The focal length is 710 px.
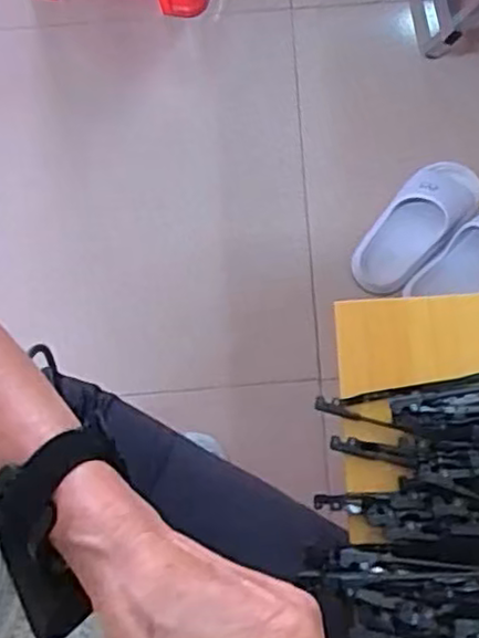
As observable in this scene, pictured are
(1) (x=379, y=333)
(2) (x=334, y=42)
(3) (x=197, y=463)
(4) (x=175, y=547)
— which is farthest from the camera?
(2) (x=334, y=42)

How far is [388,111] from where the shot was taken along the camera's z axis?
1.065m

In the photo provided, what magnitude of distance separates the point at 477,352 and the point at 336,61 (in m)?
0.774

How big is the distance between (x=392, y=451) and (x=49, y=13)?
0.931 meters

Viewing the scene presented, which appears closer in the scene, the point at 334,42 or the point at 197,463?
the point at 197,463

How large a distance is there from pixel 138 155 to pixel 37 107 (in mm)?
169

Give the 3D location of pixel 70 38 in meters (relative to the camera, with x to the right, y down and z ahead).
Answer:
(-0.260, -0.434, 1.081)

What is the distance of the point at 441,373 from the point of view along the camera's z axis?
41.4 cm

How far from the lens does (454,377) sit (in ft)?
1.360

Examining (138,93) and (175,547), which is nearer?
(175,547)

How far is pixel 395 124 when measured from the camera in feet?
3.493

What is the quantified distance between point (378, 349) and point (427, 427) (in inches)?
2.23

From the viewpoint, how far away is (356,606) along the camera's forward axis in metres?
0.359

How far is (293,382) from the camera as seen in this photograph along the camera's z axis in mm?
924

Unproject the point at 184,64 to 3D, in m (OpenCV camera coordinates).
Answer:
(-0.087, -0.396, 1.079)

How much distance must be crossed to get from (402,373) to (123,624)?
20.4cm

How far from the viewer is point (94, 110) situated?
108.7 cm

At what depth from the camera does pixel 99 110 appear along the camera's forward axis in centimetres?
108.9

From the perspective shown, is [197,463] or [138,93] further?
[138,93]

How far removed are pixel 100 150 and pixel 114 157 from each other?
26 mm

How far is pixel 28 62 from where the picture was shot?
1075 mm

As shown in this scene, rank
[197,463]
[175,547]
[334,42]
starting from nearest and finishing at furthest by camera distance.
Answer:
1. [175,547]
2. [197,463]
3. [334,42]

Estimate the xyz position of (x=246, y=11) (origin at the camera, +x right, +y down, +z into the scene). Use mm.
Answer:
(8, -477, 1056)
